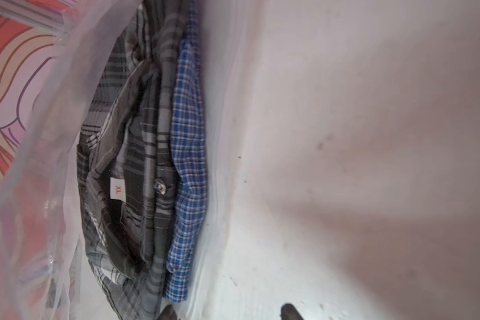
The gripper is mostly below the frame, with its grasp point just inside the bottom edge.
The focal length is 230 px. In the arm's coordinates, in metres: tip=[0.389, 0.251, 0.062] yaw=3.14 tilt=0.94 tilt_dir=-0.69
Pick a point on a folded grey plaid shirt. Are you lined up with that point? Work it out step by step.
Folded grey plaid shirt: at (138, 161)
Where the gripper would land if lowered straight down: (293, 289)
Error right in the image: about -0.122 m
Error up in the image: about 0.079 m
Image right, in the arm's axes = (cos(yaw), sin(yaw)) = (cos(3.14), sin(3.14)) = (-1.000, 0.002)
Image up, in the arm's axes = (-sin(yaw), cos(yaw)) = (-0.002, -1.000)
Move = error right * image right + error up * image up = -0.122 * (-1.000, 0.002) + 0.079 * (-0.002, -1.000) = (0.122, -0.079) m
New position = tip + move = (0.389, 0.251) + (0.122, -0.079) = (0.511, 0.172) m
Length of the move = sqrt(0.122^2 + (-0.079)^2) = 0.145 m
Lined up (within 0.02 m)? 0.145 >= 0.02, so no
